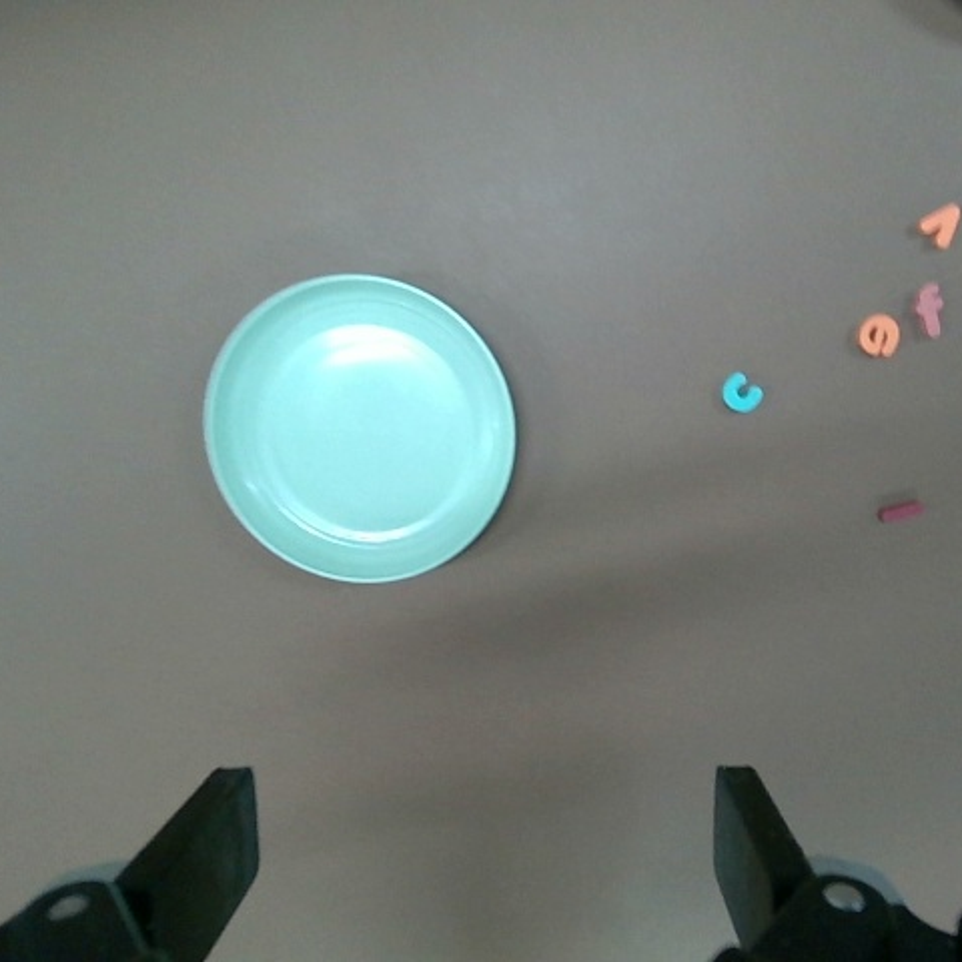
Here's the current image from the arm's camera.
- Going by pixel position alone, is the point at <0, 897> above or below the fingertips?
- below
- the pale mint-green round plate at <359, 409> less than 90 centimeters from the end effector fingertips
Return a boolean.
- true
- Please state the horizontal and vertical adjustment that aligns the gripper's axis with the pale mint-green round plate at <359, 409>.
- left 10.7 centimeters, up 8.4 centimeters
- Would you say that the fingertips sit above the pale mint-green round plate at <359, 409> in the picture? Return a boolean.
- false
